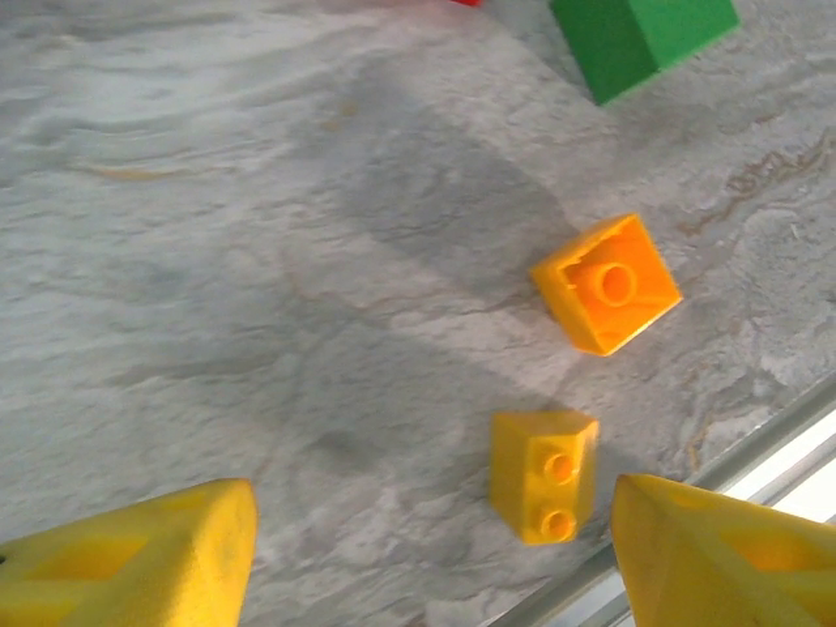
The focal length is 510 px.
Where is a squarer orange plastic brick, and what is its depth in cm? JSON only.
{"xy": [608, 284], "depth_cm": 15.8}
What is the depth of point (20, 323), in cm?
13.8
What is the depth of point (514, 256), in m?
0.169
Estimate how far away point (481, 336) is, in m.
0.168
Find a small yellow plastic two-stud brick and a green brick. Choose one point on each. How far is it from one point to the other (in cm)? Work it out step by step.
Small yellow plastic two-stud brick: pixel (545, 473), depth ≈ 13.9 cm
Green brick: pixel (640, 33), depth ≈ 14.2 cm
Gap across the image ≈ 12.5 cm
Depth gap = 14.2 - 13.9 = 0.3 cm
Distance = √(gap across the image² + depth gap²) = √(12.5² + 0.3²) = 12.5 cm
